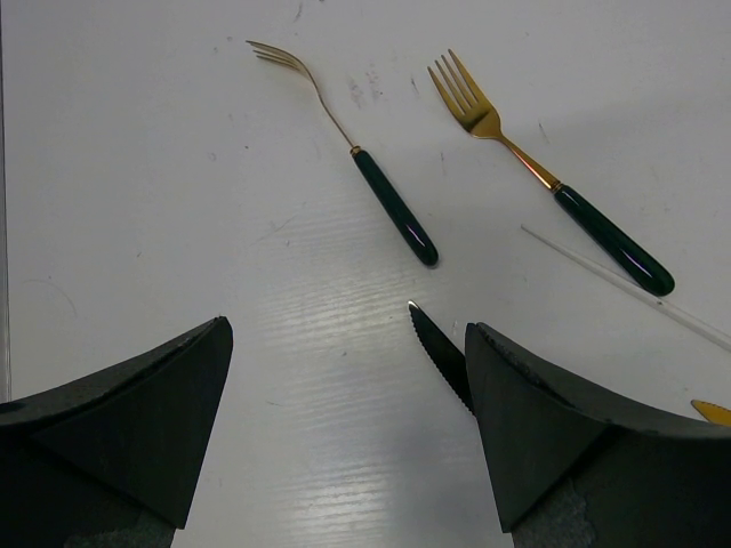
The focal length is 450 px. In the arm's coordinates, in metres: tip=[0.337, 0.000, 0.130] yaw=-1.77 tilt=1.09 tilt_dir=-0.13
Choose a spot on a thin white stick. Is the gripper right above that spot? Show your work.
Thin white stick: pixel (660, 305)
Where the gripper would land: (381, 348)
Offset right in the image ≈ 0.158 m
Offset up in the image ≈ 0.025 m
Image right, in the arm's axes = (cos(yaw), sin(yaw)) = (cos(-1.77), sin(-1.77)) = (-0.198, -0.980)
Image up, in the arm's axes = (-sin(yaw), cos(yaw)) = (0.980, -0.198)
Move = offset right × image right + offset up × image up = 0.158 × (-0.198, -0.980) + 0.025 × (0.980, -0.198) = (-0.007, -0.160) m
Goal = tip + move = (0.337, 0.000) + (-0.007, -0.160) = (0.330, -0.160) m
Distance to move = √((-0.007)² + (-0.160)²) = 0.160 m
Lined up (within 0.02 m)? 0.160 ≥ 0.02, so no
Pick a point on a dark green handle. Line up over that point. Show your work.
Dark green handle: pixel (415, 234)
Where the gripper would land: (381, 348)
Offset right in the image ≈ 0.020 m
Offset up in the image ≈ 0.066 m
Image right, in the arm's axes = (cos(yaw), sin(yaw)) = (cos(-1.77), sin(-1.77)) = (-0.198, -0.980)
Image up, in the arm's axes = (-sin(yaw), cos(yaw)) = (0.980, -0.198)
Move = offset right × image right + offset up × image up = 0.020 × (-0.198, -0.980) + 0.066 × (0.980, -0.198) = (0.061, -0.033) m
Goal = tip + move = (0.337, 0.000) + (0.061, -0.033) = (0.398, -0.033) m
Distance to move = √(0.061² + (-0.033)²) = 0.069 m
Already lined up (within 0.02 m)? 0.069 ≥ 0.02, so no
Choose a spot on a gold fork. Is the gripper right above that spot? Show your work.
Gold fork: pixel (465, 99)
Where the gripper would land: (381, 348)
Offset right in the image ≈ 0.053 m
Offset up in the image ≈ 0.157 m
Image right, in the arm's axes = (cos(yaw), sin(yaw)) = (cos(-1.77), sin(-1.77)) = (-0.198, -0.980)
Image up, in the arm's axes = (-sin(yaw), cos(yaw)) = (0.980, -0.198)
Move = offset right × image right + offset up × image up = 0.053 × (-0.198, -0.980) + 0.157 × (0.980, -0.198) = (0.143, -0.083) m
Goal = tip + move = (0.337, 0.000) + (0.143, -0.083) = (0.480, -0.083) m
Distance to move = √(0.143² + (-0.083)²) = 0.165 m
Lined up (within 0.02 m)? 0.165 ≥ 0.02, so no
